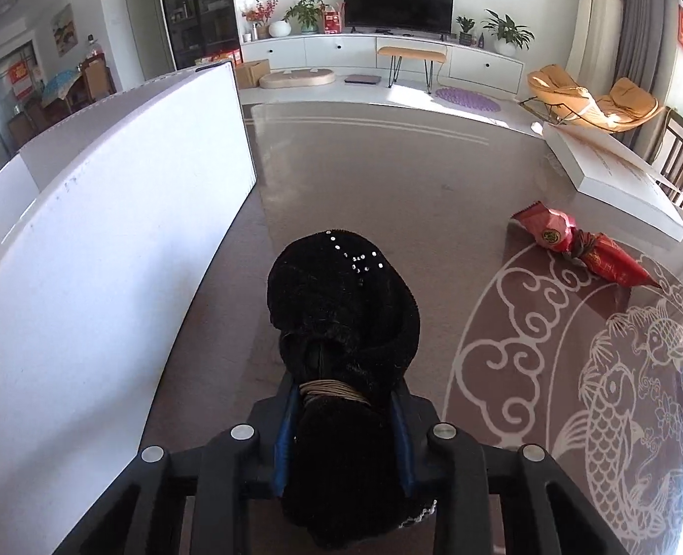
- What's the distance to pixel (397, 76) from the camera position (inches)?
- 81.0 in
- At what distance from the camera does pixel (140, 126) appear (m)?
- 0.097 m
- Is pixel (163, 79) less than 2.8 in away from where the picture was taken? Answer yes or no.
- no
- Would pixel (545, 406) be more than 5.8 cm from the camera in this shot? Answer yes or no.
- yes
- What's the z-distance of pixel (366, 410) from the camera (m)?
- 0.085 m
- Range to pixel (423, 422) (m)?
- 0.079 m
